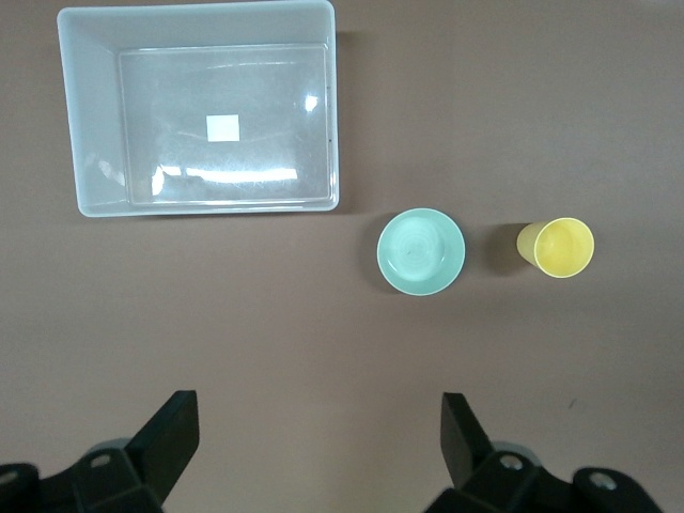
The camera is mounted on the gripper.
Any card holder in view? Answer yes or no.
No.
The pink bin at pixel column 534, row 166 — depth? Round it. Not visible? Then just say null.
null
